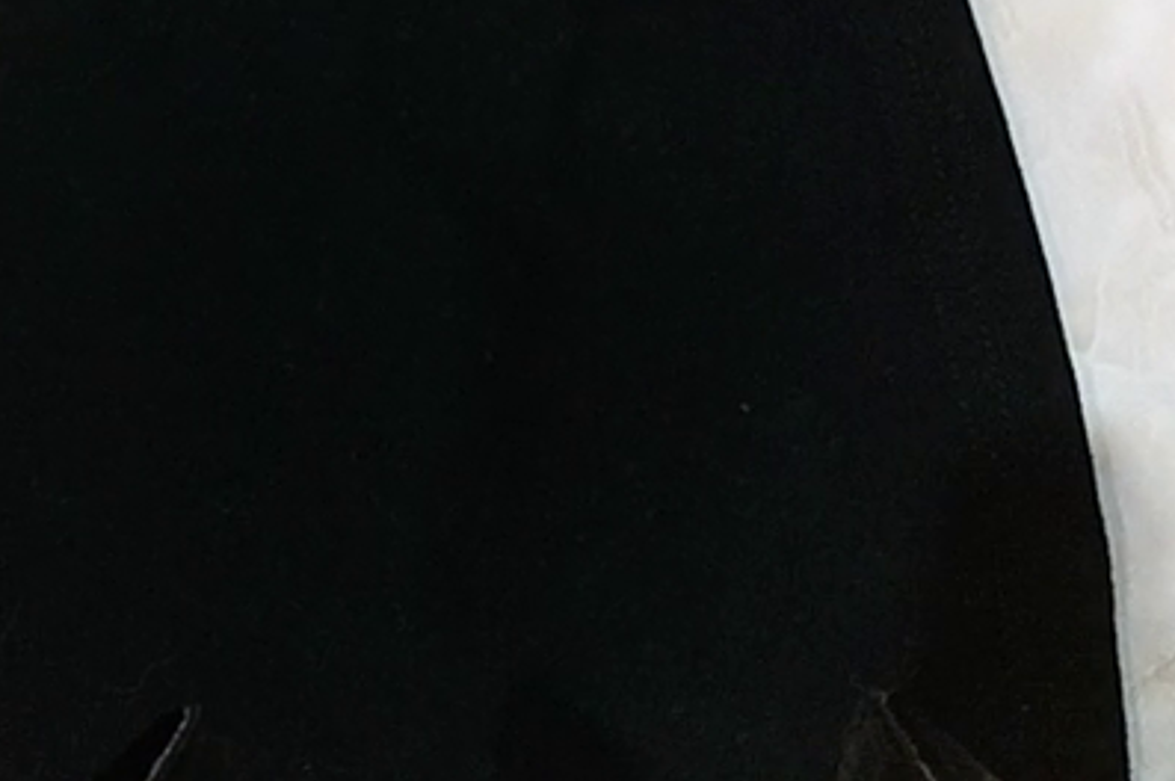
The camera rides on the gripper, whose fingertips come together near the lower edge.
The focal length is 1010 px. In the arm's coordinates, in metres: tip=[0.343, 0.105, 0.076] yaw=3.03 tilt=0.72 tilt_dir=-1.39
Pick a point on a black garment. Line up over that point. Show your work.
Black garment: at (297, 190)
Spot straight below the gripper: (632, 665)
Error right in the image ≈ -0.060 m
Error up in the image ≈ 0.086 m
Image right, in the arm's axes = (cos(yaw), sin(yaw)) = (cos(3.03), sin(3.03)) = (-0.994, 0.111)
Image up, in the arm's axes = (-sin(yaw), cos(yaw)) = (-0.111, -0.994)
Move = error right · image right + error up · image up = -0.060 · (-0.994, 0.111) + 0.086 · (-0.111, -0.994) = (0.050, -0.092) m
Goal = tip + move = (0.343, 0.105) + (0.050, -0.092) = (0.393, 0.013) m
Distance to move = √(0.050² + (-0.092)²) = 0.105 m
Lined up already (within 0.02 m)? 0.105 ≥ 0.02, so no
